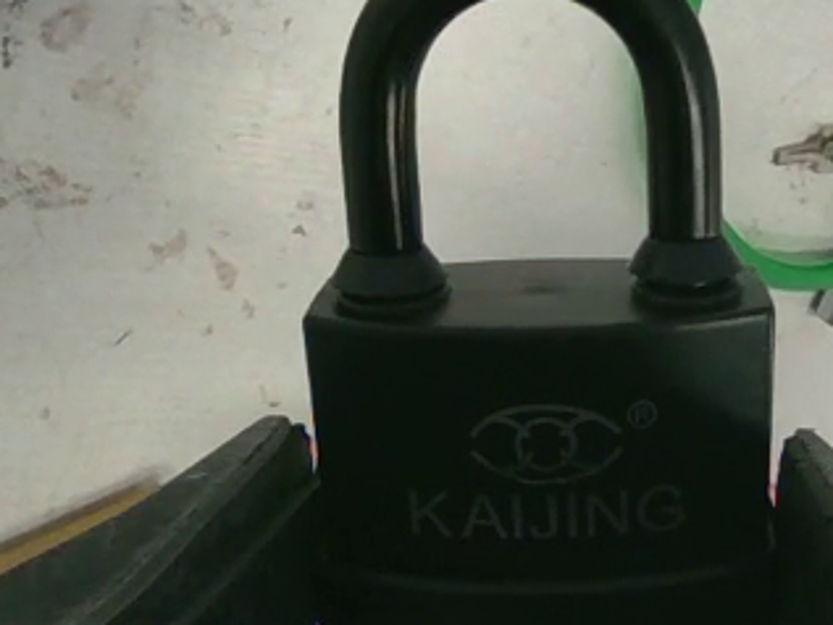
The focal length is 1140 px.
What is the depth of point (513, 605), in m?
0.129
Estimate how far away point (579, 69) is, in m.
0.314
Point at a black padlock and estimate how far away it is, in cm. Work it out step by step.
Position in the image: (540, 392)
Endpoints: (308, 311), (770, 303)
Span in pixels = sqrt((770 - 308)^2 + (311 - 303)^2) = 462 px
Actual span ≈ 5.1 cm
Depth = focal length * actual span / span in pixels = 1140 * 5.1 / 462 = 12.6 cm
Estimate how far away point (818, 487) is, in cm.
11.6
